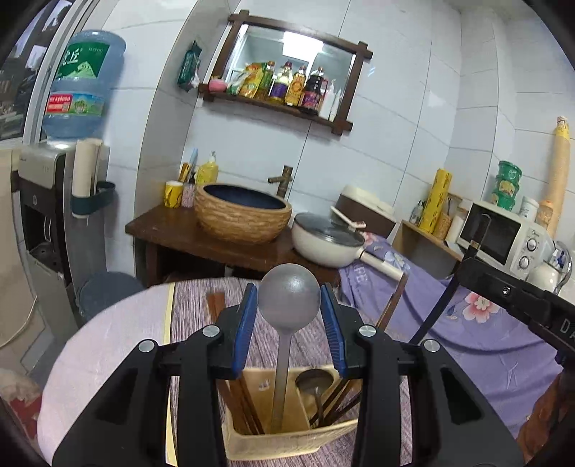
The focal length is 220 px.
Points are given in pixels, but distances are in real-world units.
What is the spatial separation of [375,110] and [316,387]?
4.002 feet

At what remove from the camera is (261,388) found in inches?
7.15

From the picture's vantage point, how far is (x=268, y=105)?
2.892 feet

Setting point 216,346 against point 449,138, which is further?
point 449,138

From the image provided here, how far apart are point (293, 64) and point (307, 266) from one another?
980 mm

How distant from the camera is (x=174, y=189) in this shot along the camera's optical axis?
88.3 centimetres

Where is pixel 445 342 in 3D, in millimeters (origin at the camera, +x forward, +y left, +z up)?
(535, -535, -374)

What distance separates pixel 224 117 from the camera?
95.7 centimetres

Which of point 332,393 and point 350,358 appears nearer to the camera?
point 350,358

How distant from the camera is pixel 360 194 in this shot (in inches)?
36.76

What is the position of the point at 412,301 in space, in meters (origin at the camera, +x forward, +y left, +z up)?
(0.674, -0.449, -0.250)

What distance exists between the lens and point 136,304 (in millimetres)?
348

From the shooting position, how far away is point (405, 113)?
3.256ft

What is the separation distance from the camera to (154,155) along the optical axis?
2.356 ft

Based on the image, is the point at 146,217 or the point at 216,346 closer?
the point at 216,346

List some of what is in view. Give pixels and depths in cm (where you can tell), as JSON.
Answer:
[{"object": "woven basin", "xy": [243, 216], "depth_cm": 68.8}, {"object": "microwave", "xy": [503, 234]}, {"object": "grey metal spoon", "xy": [289, 298], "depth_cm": 12.0}, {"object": "cream plastic utensil basket", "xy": [273, 444]}, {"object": "water dispenser", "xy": [54, 201]}, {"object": "white pot", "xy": [325, 243], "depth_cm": 72.3}]

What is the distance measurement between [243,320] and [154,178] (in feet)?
2.96

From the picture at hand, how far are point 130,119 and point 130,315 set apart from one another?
664 mm
